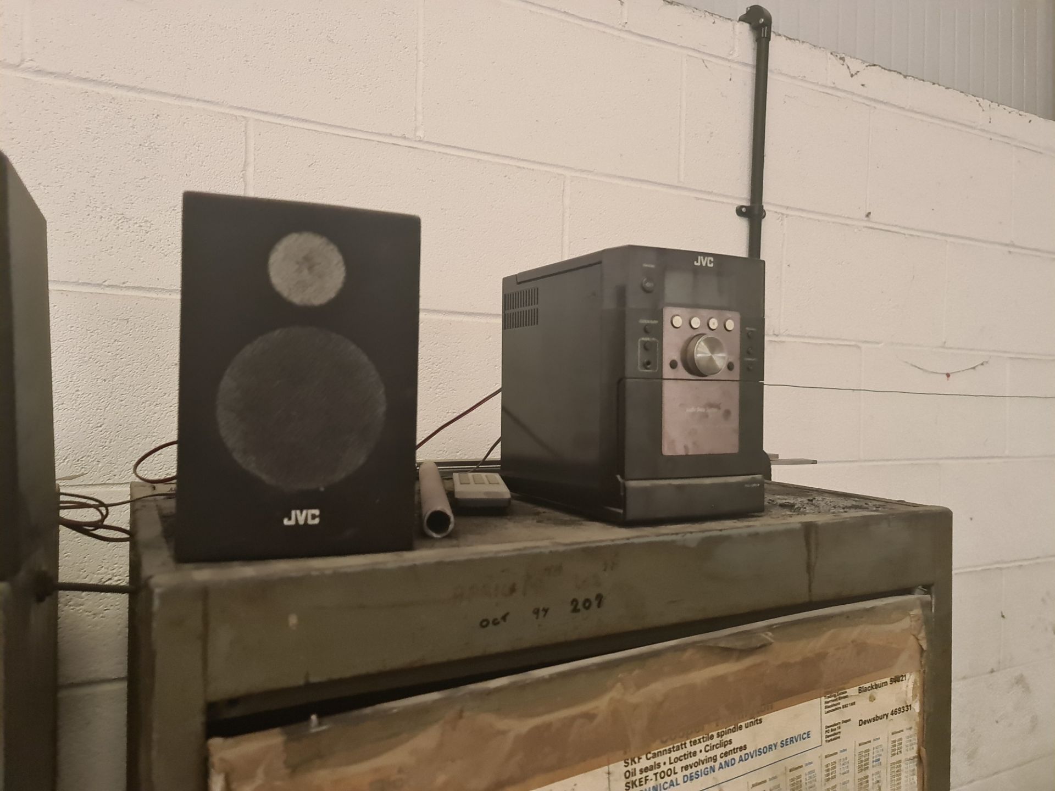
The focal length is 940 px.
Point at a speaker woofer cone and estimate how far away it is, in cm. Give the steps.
Position in the image: (301, 407)
Opposite edges: (216, 418), (385, 399)
Size in the image = sqrt((385 - 216)**2 + (418 - 399)**2) = 170 px
True size ~ 10.3 cm
Depth = focal length * true size / size in the image = 940 * 10.3 / 170 = 57.0 cm
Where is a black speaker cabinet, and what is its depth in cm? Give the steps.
Position in the image: (295, 379)
Opposite edges: (292, 556), (299, 205)
Size in the image = sqrt((299 - 292)**2 + (556 - 205)**2) = 351 px
True size ~ 21.3 cm
Depth = focal length * true size / size in the image = 940 * 21.3 / 351 = 57.0 cm
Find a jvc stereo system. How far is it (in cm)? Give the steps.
Position in the image: (636, 384)
Opposite edges: (603, 251), (670, 519)
Size in the image = sqrt((670 - 603)**2 + (519 - 251)**2) = 276 px
True size ~ 21.4 cm
Depth = focal length * true size / size in the image = 940 * 21.4 / 276 = 72.9 cm
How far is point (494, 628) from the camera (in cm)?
59.5
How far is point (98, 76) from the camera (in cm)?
89.7
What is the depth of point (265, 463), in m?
0.57
